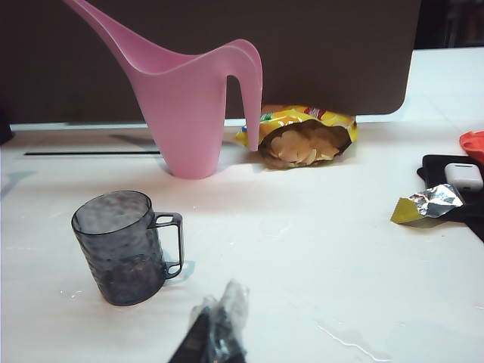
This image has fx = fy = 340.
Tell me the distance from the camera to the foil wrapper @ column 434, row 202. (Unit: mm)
Its depth is about 442 millimetres.
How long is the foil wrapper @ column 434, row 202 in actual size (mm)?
Roughly 90 millimetres.
